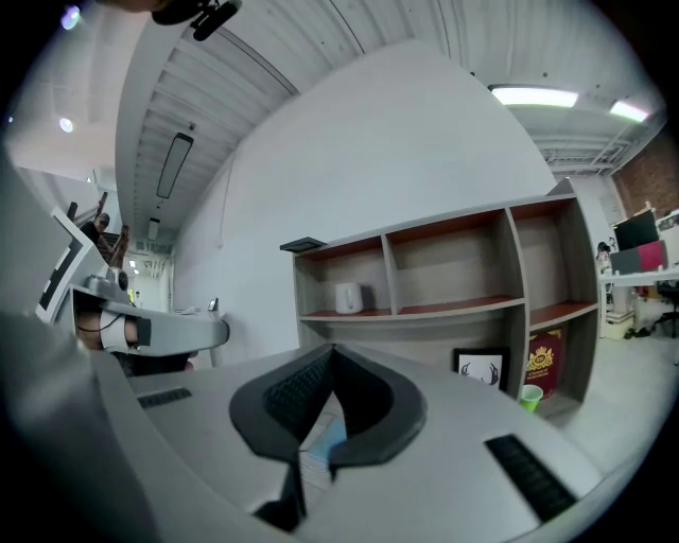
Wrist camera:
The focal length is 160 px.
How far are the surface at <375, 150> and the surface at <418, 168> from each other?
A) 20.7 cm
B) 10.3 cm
A) 20.7 cm
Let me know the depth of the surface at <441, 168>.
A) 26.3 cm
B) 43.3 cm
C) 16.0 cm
B) 43.3 cm
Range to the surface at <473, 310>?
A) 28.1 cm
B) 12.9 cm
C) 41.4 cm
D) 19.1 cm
A) 28.1 cm
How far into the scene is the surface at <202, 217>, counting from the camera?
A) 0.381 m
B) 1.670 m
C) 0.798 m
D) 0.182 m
B) 1.670 m
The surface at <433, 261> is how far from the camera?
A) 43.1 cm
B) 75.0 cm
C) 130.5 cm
A) 43.1 cm
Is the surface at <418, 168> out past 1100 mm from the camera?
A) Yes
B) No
B) No
